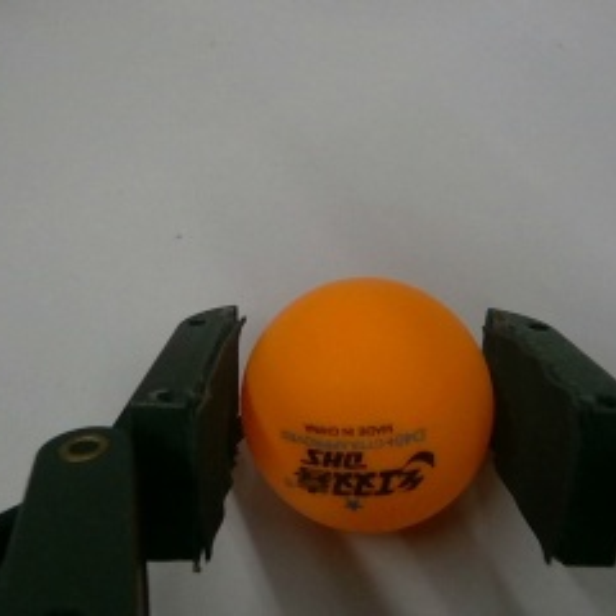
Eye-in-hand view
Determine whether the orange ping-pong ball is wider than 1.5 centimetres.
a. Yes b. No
a. Yes
